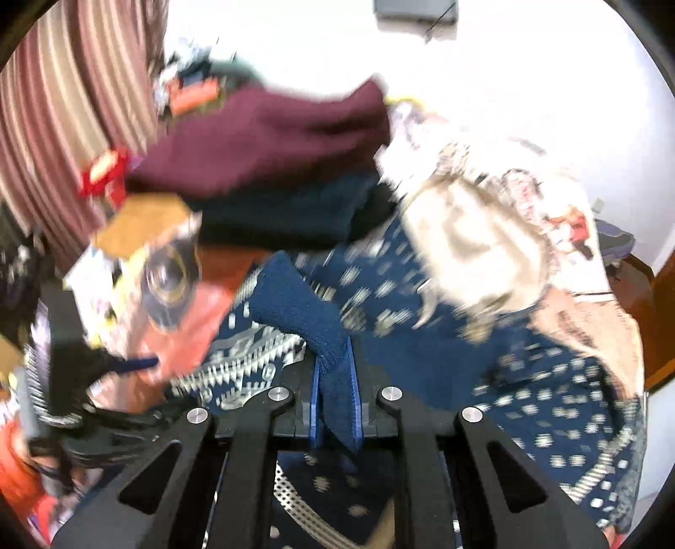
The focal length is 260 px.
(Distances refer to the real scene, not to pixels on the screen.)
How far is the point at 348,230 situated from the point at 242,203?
0.453 feet

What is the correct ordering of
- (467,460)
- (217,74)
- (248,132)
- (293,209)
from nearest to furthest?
(467,460)
(248,132)
(293,209)
(217,74)

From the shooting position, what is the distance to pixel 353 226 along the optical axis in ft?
1.14

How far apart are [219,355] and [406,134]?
62.5 cm

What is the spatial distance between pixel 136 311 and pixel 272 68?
159.1 centimetres

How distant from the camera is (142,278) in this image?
13.43 inches

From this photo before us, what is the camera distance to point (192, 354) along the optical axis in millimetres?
279

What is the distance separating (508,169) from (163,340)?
2.465 ft

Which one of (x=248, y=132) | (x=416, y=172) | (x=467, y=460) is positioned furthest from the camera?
(x=416, y=172)

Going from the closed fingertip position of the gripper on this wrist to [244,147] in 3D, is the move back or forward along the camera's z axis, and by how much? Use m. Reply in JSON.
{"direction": "forward", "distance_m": 0.089}

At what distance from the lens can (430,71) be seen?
88.8 centimetres

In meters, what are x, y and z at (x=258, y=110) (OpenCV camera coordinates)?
(-0.071, -0.173, 0.214)

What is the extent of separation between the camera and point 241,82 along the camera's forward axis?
111.8cm

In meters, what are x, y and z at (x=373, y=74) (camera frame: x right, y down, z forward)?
(0.233, -1.081, 1.022)

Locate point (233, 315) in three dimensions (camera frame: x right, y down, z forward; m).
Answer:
(-0.107, 0.037, 0.274)

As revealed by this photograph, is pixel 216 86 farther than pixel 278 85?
No

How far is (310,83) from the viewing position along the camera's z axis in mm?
1184

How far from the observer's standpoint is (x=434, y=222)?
30.6 cm

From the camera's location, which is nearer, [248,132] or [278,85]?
[248,132]

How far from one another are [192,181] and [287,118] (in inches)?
4.52

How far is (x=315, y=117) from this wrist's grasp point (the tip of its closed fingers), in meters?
0.21

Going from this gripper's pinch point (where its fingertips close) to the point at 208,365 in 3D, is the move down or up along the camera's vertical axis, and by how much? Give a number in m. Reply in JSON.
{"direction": "down", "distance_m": 0.046}

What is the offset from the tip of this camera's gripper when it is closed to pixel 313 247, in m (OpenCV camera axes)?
(-0.021, -0.082, 0.208)

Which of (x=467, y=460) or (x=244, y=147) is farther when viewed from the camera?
(x=244, y=147)

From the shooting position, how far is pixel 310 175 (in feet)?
0.85

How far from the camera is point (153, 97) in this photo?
1.05 m

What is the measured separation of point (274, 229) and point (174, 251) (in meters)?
0.17
